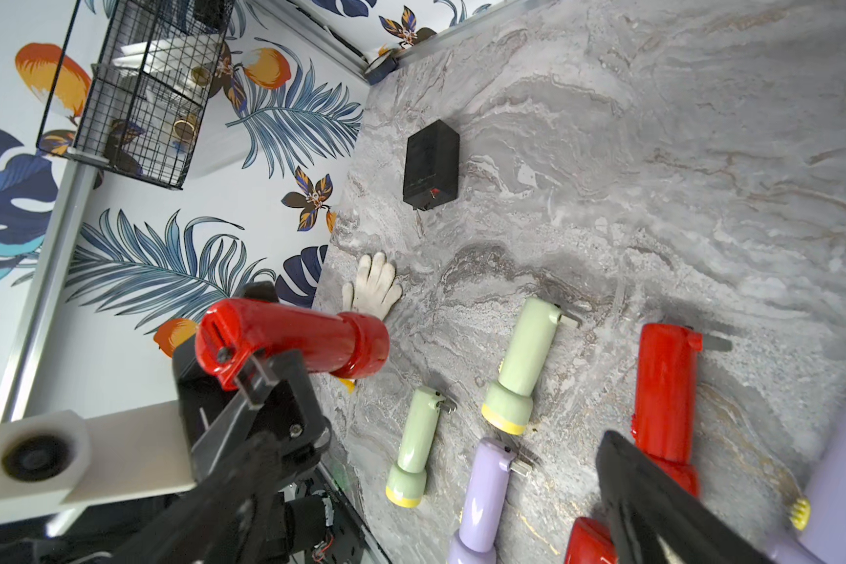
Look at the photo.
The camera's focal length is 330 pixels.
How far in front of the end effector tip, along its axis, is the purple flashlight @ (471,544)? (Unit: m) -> 0.106
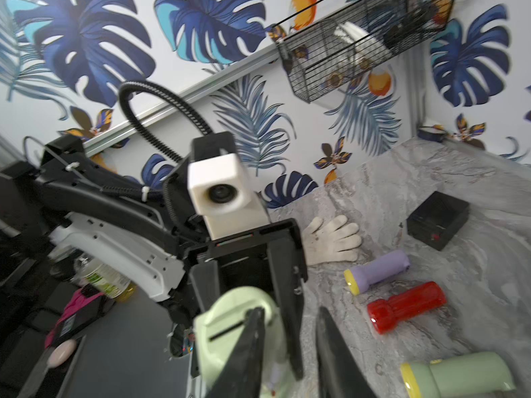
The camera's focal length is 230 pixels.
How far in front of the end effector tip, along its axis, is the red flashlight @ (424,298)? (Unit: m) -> 0.195
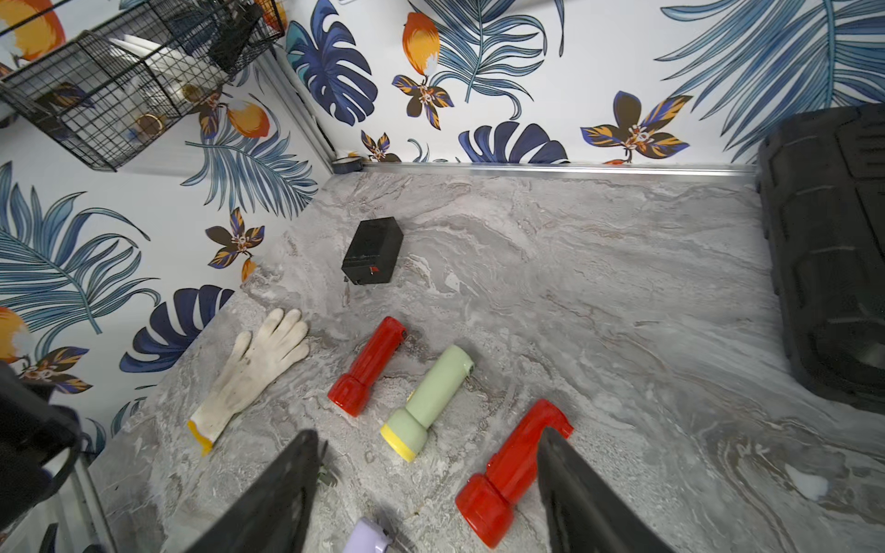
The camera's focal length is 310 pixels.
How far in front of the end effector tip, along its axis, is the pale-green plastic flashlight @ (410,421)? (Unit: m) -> 0.160
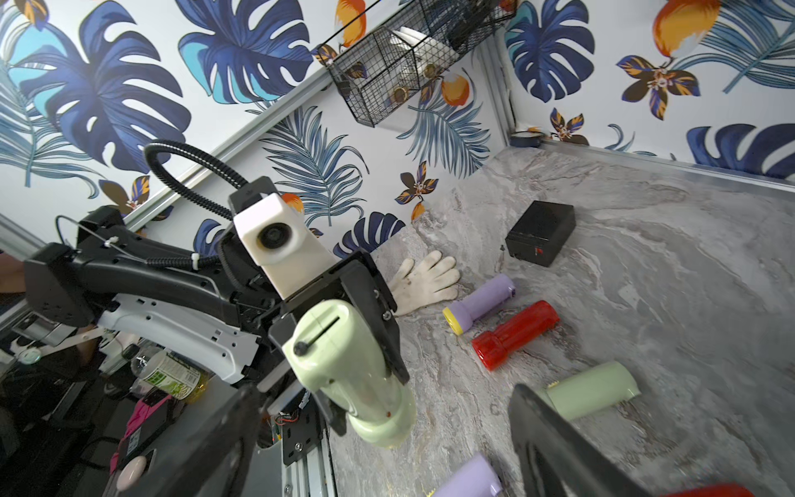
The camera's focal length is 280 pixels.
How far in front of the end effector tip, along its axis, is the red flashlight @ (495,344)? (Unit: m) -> 0.230
